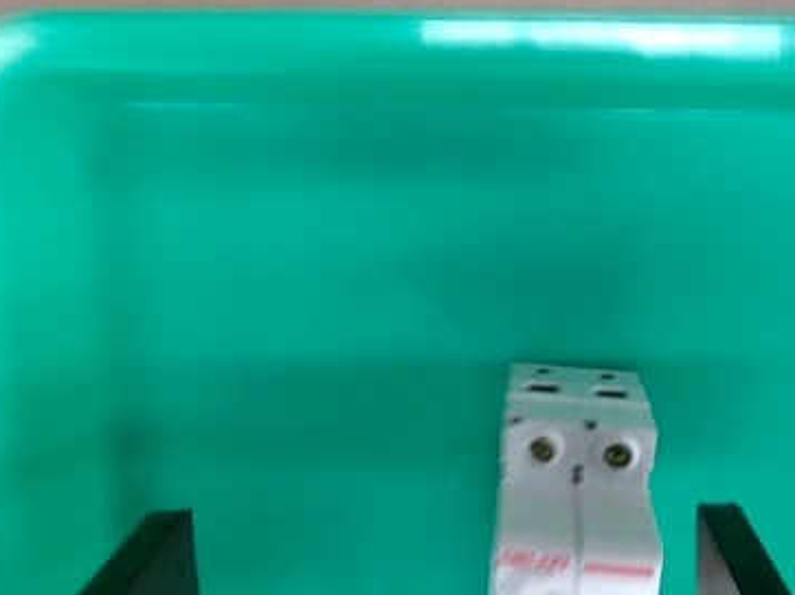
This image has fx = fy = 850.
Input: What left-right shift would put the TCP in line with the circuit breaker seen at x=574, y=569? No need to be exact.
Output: Right: 1in
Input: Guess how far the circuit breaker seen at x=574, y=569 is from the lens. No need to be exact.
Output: 7in
